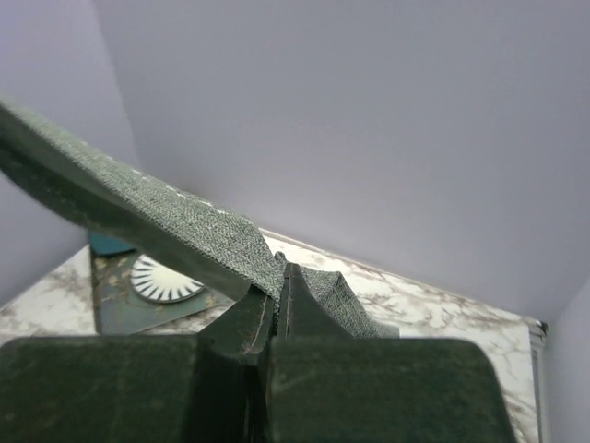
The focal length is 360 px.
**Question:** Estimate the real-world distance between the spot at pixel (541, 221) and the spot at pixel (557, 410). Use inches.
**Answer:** 14.0 inches

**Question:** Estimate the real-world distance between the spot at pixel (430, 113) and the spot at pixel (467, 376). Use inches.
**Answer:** 28.5 inches

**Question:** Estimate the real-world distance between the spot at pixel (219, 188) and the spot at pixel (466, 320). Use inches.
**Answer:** 28.6 inches

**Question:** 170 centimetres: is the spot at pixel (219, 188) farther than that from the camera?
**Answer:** nope

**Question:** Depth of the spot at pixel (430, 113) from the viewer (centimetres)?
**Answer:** 67.9 centimetres

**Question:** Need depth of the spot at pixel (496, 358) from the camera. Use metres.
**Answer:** 0.753 metres

